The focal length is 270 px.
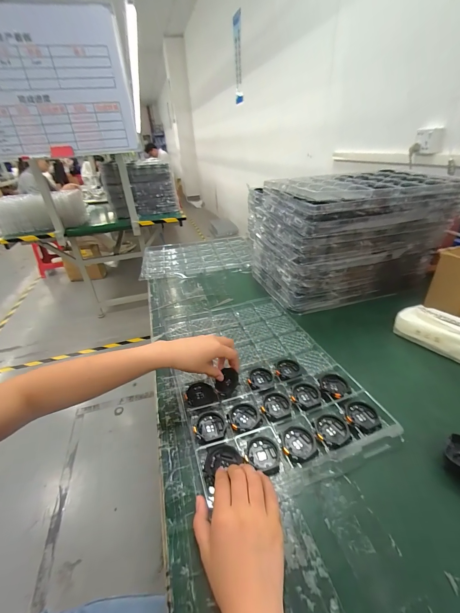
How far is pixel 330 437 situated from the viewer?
0.407 metres

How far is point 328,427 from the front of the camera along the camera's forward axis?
417 millimetres

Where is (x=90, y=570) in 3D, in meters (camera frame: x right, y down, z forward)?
(-0.448, 0.846, 0.859)

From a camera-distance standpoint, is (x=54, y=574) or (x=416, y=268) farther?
(x=54, y=574)

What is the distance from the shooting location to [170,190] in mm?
1836

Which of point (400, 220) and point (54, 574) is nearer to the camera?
point (400, 220)

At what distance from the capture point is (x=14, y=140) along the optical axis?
1.395m

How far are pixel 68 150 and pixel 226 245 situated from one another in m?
1.100

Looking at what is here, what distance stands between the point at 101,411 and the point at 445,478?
143.9cm

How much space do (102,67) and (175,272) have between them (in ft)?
4.142

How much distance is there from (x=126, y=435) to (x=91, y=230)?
135.7 cm

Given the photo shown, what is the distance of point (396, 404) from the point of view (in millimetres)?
461

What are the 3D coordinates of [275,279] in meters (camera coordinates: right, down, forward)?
(0.131, -0.078, 0.776)

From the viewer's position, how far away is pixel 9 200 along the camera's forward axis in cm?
161.9

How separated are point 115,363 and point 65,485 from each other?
1.062 meters

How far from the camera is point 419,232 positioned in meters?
0.679

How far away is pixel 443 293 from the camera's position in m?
0.619

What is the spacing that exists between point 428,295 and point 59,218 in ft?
6.267

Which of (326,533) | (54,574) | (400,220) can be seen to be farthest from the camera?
(54,574)

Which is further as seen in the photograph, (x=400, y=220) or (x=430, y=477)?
(x=400, y=220)

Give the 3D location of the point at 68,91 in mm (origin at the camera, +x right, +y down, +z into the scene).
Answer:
(-830, -1108, 1382)

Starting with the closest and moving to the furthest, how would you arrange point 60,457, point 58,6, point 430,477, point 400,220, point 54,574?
point 430,477
point 400,220
point 54,574
point 60,457
point 58,6

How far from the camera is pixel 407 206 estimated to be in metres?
0.623
